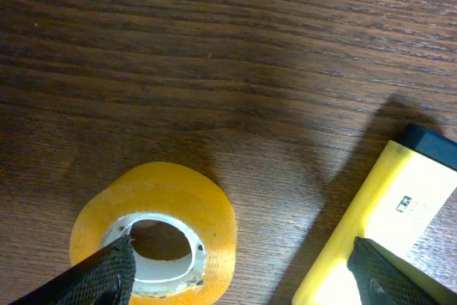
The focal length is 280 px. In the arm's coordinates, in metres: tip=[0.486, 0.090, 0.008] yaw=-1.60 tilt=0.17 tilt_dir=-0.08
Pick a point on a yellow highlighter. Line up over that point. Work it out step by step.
Yellow highlighter: pixel (414, 177)
Where the gripper would land: (244, 226)
Offset right in the image ≈ 0.056 m
Offset up in the image ≈ 0.026 m
Image right, in the arm's axes = (cos(yaw), sin(yaw)) = (cos(-1.60), sin(-1.60)) = (-0.029, -1.000)
Image up, in the arm's axes = (-sin(yaw), cos(yaw)) = (1.000, -0.029)
Move = offset right * image right + offset up * image up = 0.056 * (-0.029, -1.000) + 0.026 * (1.000, -0.029) = (0.024, -0.057) m
New position = tip + move = (0.486, 0.090) + (0.024, -0.057) = (0.510, 0.033) m
Length of the move = sqrt(0.024^2 + (-0.057)^2) = 0.062 m
Lined up before moving (within 0.02 m)? 0.062 >= 0.02, so no
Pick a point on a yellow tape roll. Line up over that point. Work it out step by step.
Yellow tape roll: pixel (160, 188)
Where the gripper would land: (244, 226)
Offset right in the image ≈ -0.027 m
Offset up in the image ≈ 0.023 m
Image right, in the arm's axes = (cos(yaw), sin(yaw)) = (cos(-1.60), sin(-1.60)) = (-0.029, -1.000)
Image up, in the arm's axes = (-sin(yaw), cos(yaw)) = (1.000, -0.029)
Move = offset right * image right + offset up * image up = -0.027 * (-0.029, -1.000) + 0.023 * (1.000, -0.029) = (0.024, 0.026) m
New position = tip + move = (0.486, 0.090) + (0.024, 0.026) = (0.510, 0.116) m
Length of the move = sqrt(0.024^2 + 0.026^2) = 0.035 m
Lined up before moving (within 0.02 m)? 0.035 >= 0.02, so no
